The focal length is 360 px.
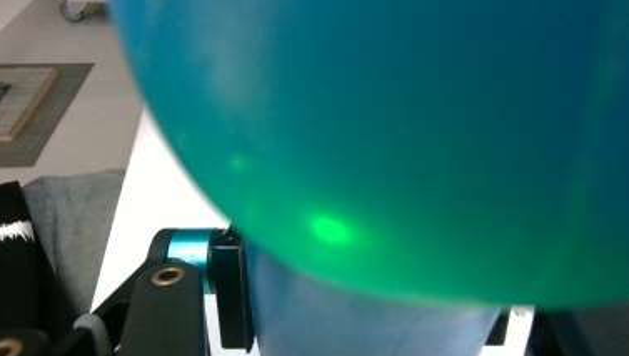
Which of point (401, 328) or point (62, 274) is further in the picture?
point (62, 274)

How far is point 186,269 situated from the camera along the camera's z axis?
0.073m

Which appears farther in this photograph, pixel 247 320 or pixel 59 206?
pixel 59 206

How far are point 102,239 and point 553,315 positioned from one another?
379 millimetres

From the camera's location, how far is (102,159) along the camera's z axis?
1.308 metres

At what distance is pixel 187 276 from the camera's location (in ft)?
0.234

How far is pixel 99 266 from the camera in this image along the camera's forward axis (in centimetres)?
33.9

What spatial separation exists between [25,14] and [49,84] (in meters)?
0.806

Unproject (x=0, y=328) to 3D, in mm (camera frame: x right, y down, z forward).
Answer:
(-231, 111, 261)

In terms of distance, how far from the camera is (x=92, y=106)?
151.2cm

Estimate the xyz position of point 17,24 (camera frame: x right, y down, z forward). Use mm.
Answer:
(-1621, -838, 1970)

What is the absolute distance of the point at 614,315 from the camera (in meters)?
0.063

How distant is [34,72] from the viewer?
1660mm

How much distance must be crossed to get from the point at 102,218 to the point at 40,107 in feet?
4.960

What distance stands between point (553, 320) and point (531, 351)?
1.0cm

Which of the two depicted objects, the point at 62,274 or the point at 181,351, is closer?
the point at 181,351

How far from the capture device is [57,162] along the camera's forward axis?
129.2 centimetres

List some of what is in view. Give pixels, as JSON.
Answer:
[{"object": "bottle", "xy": [392, 129]}]
